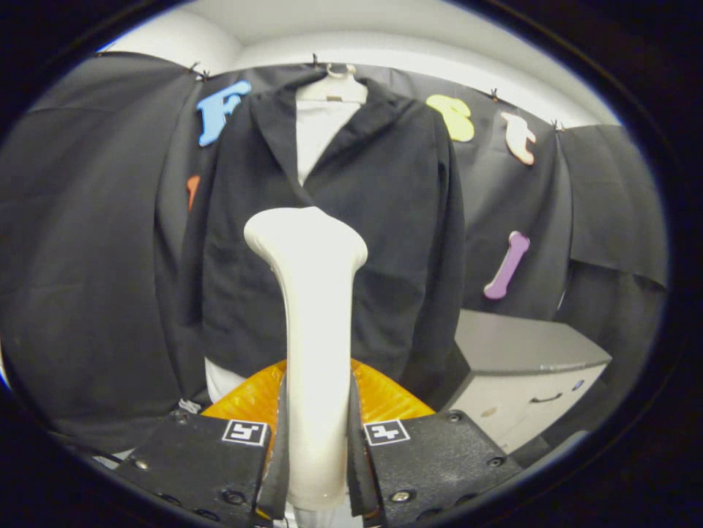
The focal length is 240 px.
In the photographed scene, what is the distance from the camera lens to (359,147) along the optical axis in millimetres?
299

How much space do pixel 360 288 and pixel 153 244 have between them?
73.4cm

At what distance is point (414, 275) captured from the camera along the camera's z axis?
0.326 metres

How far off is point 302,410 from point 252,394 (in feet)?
0.082

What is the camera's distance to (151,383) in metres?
0.548

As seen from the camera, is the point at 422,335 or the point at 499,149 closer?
the point at 422,335

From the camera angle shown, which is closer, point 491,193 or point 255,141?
point 255,141

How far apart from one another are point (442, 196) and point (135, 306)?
3.000 feet

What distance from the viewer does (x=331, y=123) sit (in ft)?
1.007

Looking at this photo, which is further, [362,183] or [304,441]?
[362,183]

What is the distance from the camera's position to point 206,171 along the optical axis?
30.6 cm

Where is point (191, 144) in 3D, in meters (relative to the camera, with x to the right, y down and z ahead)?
(-0.558, -0.510, 0.595)

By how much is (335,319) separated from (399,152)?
308mm

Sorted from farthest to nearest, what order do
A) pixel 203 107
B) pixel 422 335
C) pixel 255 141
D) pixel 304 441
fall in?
pixel 203 107 > pixel 422 335 > pixel 255 141 > pixel 304 441

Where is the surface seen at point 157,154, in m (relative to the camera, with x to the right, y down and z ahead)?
(-0.650, -0.451, 0.513)

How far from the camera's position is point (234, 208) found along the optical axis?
0.299 m

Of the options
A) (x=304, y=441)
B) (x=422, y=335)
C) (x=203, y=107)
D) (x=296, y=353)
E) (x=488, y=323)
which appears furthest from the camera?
(x=203, y=107)

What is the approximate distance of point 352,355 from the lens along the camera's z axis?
0.319 meters

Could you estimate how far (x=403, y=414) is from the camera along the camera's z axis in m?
0.077

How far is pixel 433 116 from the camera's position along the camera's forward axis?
1.088ft

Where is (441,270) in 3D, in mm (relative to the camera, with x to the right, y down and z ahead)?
(151, 11, 373)

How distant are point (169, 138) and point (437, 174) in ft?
2.917

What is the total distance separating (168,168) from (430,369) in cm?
99.3
